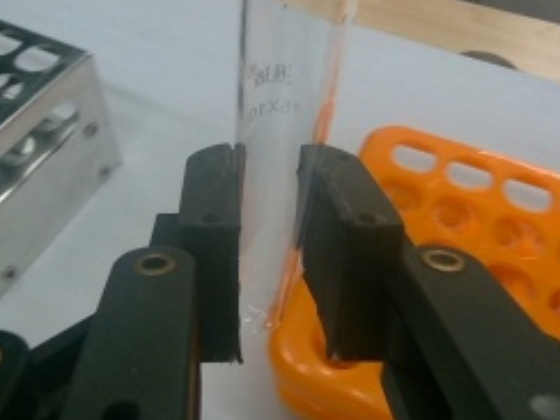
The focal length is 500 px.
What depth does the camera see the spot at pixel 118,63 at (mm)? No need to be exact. 321 mm.
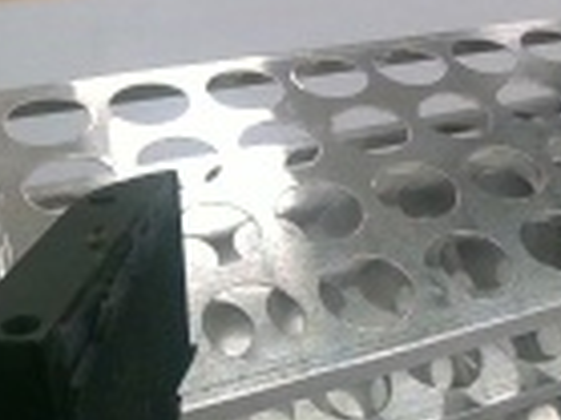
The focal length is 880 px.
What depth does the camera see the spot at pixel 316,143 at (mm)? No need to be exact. 203 mm.
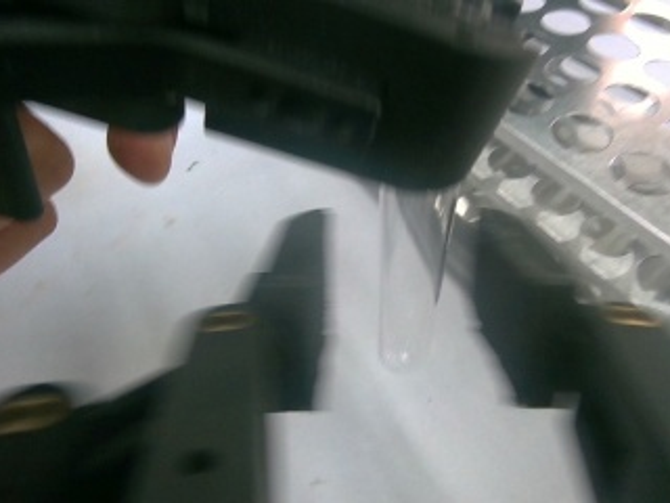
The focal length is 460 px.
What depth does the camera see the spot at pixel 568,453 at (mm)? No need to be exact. 153 mm.
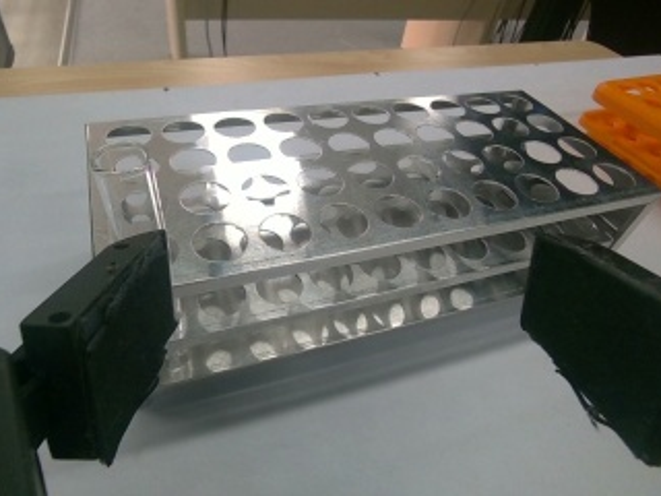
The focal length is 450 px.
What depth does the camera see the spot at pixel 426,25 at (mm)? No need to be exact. 1985 mm.
